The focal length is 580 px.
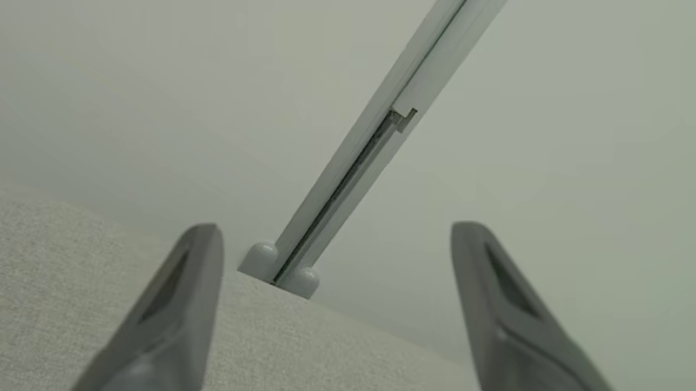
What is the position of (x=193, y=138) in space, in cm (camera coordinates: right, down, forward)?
(-19.1, -7.1, 72.1)

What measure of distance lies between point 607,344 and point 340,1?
27.80 inches

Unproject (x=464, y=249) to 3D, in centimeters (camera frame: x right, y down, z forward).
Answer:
(2.0, 0.9, 9.8)

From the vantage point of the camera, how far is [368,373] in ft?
1.451

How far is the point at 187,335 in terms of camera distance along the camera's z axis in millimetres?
86

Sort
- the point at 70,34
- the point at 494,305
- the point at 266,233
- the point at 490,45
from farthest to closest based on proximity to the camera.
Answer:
the point at 266,233
the point at 490,45
the point at 70,34
the point at 494,305

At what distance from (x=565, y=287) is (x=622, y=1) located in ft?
1.398

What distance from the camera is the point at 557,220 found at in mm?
833

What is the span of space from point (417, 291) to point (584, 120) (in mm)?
334

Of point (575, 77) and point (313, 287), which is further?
point (313, 287)

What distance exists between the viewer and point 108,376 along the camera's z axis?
0.076 metres

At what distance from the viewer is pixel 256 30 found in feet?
2.205

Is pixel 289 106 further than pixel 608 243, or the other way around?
pixel 608 243

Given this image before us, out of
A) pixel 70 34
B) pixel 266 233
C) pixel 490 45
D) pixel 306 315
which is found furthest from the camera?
pixel 266 233

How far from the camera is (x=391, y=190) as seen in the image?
2.555 feet

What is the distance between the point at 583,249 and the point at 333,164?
40.2 cm

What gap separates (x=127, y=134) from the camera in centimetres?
70.6

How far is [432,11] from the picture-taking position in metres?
0.689

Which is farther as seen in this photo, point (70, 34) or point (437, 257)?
point (437, 257)

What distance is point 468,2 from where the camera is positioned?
68.8 cm

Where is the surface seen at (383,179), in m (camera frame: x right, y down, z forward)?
(0.047, -0.021, 0.771)

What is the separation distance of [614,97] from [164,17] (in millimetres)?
569

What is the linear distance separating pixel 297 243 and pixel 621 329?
561 millimetres
